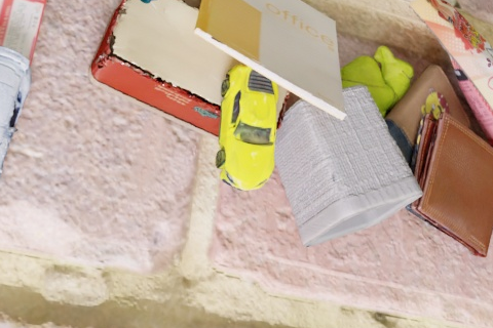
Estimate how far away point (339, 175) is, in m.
0.795
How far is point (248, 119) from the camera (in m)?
0.761
